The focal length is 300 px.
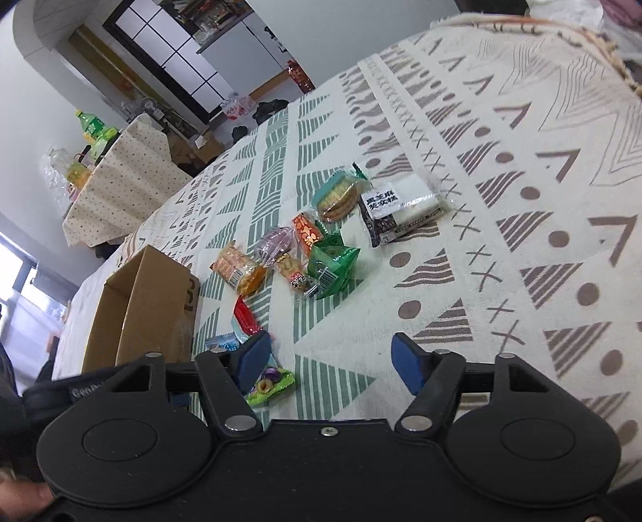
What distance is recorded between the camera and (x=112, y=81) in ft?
7.070

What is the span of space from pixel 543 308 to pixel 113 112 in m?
2.178

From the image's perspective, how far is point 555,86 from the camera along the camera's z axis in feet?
0.632

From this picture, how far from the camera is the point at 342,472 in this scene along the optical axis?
0.143ft

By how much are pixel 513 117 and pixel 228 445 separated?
322mm

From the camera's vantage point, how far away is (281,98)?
2003 mm

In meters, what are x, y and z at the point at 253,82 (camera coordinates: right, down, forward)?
(-0.688, -1.638, 2.295)

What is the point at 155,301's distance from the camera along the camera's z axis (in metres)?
0.300

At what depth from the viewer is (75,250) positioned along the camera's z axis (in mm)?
1353

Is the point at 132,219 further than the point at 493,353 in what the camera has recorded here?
Yes

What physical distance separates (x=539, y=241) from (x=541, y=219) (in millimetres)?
19

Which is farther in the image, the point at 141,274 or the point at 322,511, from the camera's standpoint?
the point at 141,274

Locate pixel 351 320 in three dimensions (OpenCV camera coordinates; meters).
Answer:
(0.017, 0.043, 0.226)

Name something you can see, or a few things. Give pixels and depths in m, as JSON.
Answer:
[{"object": "box", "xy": [145, 309], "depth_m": 0.284}]

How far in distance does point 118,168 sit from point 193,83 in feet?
8.394

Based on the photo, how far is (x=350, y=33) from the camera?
1.153 meters

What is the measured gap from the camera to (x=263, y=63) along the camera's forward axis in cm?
214.7

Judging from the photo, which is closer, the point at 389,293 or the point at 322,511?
the point at 322,511
